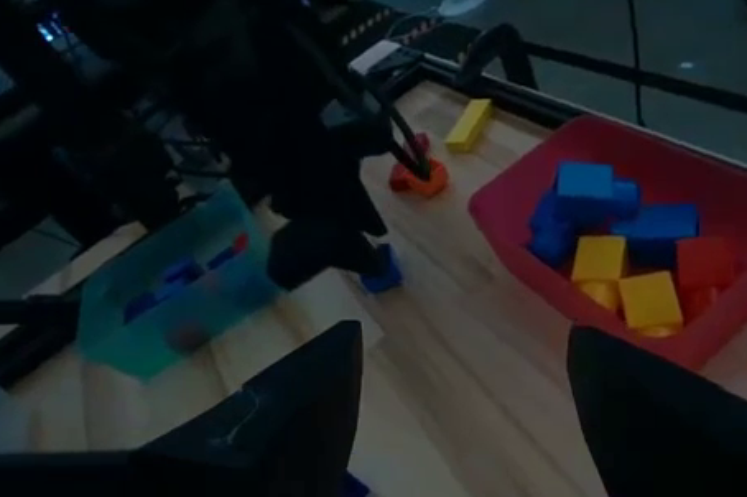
the teal plastic bin at pixel (140,346) real width ... 18.6cm
camera depth of the teal plastic bin at pixel (140,346) ... 48.5cm
